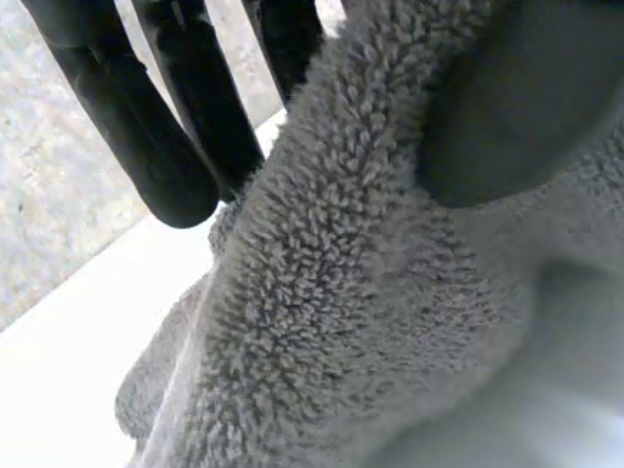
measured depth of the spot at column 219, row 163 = 14.6 centimetres
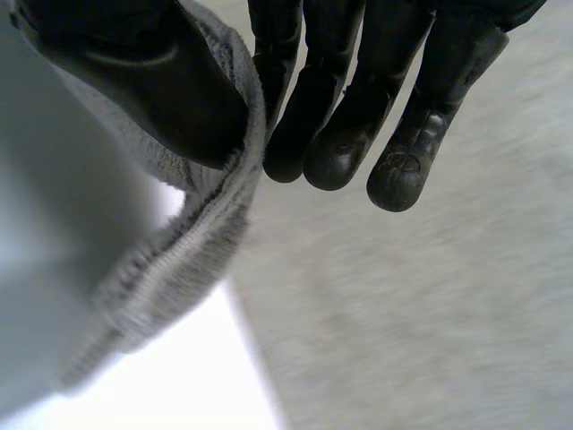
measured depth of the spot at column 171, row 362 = 38.5 centimetres
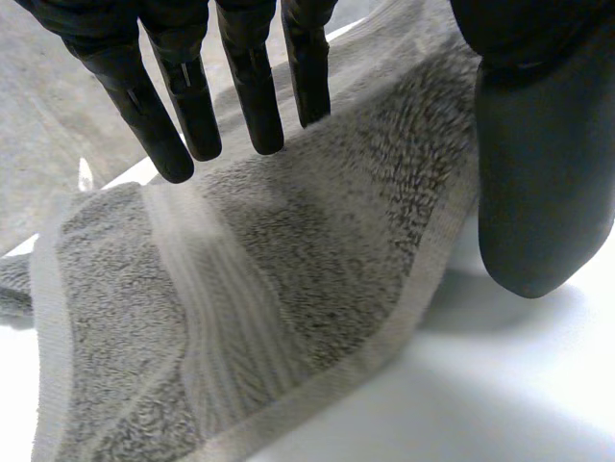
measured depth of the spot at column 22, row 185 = 58.0 centimetres
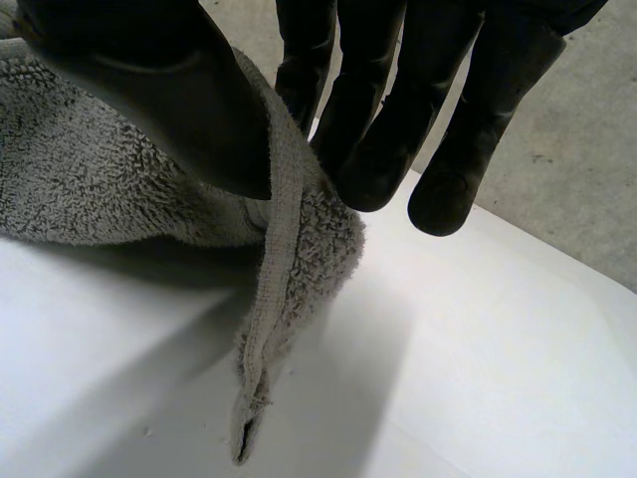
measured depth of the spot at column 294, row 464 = 13.1 centimetres
